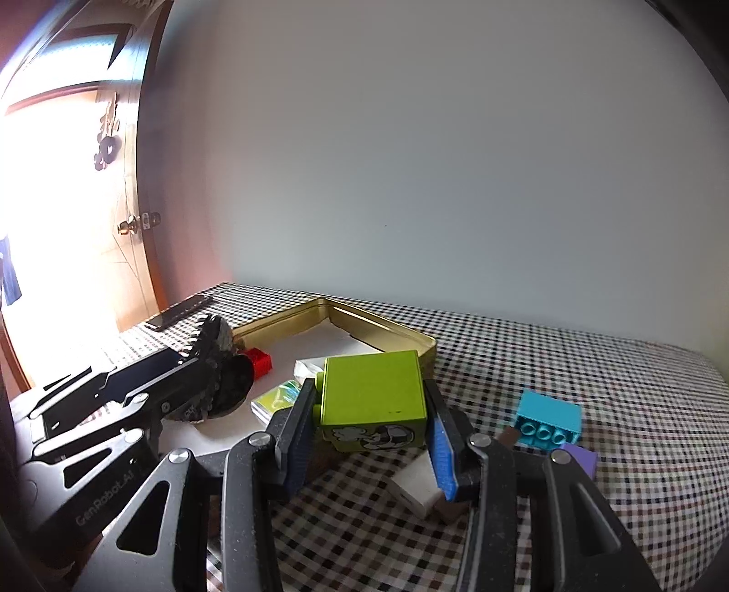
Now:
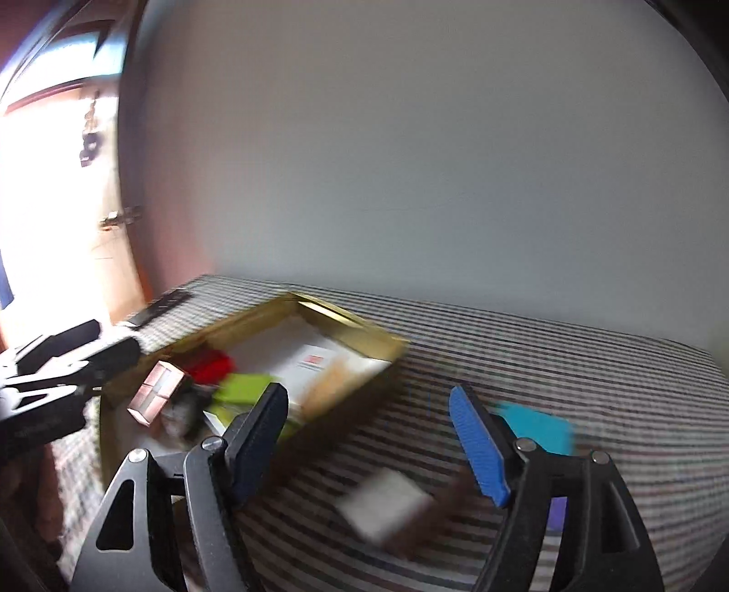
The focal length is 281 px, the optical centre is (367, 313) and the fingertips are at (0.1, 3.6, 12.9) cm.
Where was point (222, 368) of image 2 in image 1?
[259, 365]
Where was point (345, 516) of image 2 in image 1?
[398, 487]
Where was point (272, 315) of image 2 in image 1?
[304, 318]
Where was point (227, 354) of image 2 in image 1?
[264, 352]
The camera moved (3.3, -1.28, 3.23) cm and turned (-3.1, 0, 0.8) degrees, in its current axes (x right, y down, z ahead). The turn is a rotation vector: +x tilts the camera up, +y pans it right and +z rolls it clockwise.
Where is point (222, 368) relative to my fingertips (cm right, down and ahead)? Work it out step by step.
In image 1: (259, 365)
Lens distortion: too large to triangulate
Depth ~ 25.3 cm
Right of the camera ~ -14.8 cm
Down from the camera ~ 5.6 cm
Offset = (right, down, depth) - fingertips = (-14.8, 5.6, 25.3) - (0.1, 3.6, 12.9) = (-14.9, 2.0, 12.4) cm
If I closed now, would that point be between the fingertips? no
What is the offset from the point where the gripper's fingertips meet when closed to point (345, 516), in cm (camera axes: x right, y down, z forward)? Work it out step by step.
In image 1: (398, 487)
Lens distortion: too large to triangulate
Depth ~ 13.8 cm
Right of the camera ~ -1.4 cm
Down from the camera ~ 12.4 cm
Offset = (right, down, depth) - fingertips = (-1.4, 12.4, 13.8) - (0.1, 3.6, 12.9) = (-1.5, 8.8, 0.9) cm
If I closed now, would that point be between the fingertips? no
